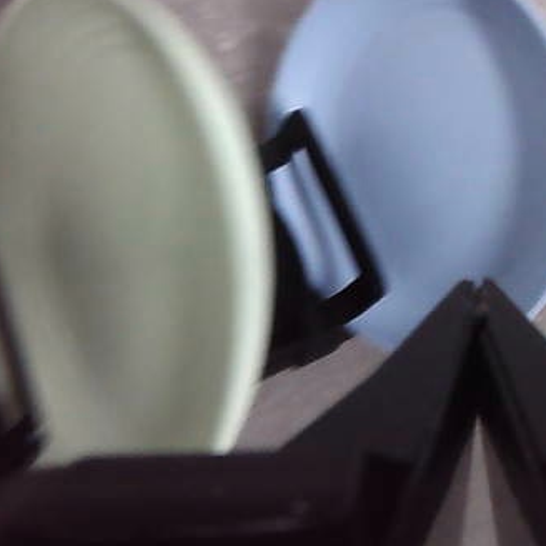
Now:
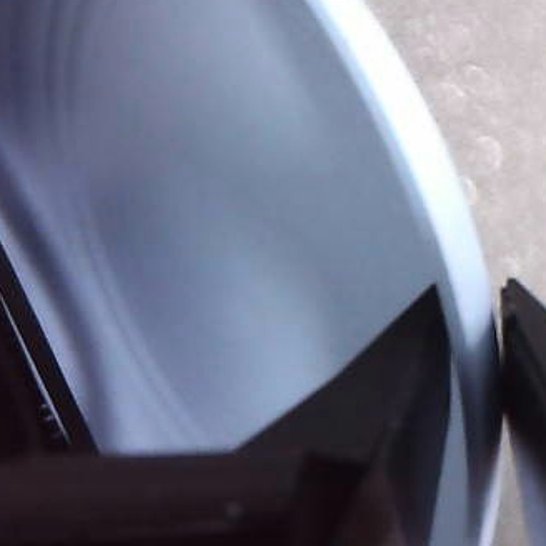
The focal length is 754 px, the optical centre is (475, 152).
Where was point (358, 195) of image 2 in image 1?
[509, 104]
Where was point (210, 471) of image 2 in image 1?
on the gripper
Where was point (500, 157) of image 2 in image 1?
hidden
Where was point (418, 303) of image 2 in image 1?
on the gripper
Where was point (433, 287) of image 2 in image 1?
on the gripper
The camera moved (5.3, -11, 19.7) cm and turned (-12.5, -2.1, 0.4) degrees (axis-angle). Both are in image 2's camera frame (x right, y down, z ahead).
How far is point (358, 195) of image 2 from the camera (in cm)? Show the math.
Same point in image 1: (509, 104)
Lens distortion: small
Corrected for the turn = (509, 104) rotated by (12.5, 2.1, -0.4) degrees = (538, -67)
Shift in y = -67 - 195 = -262 px
Pixels from centre = -67 - 152 = -219 px
Depth = (focal length * move down - pixels from centre * move ahead) / shift = (754 * (-11) - (-219) * 19.7) / (-262) = (-8294 - (-4314.3)) / (-262) = -3979.7 / (-262) = 15.2 cm
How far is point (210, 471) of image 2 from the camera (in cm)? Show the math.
Same point in image 1: it moves with the camera, so can't triangulate
Estimated depth ~ 5.6 cm
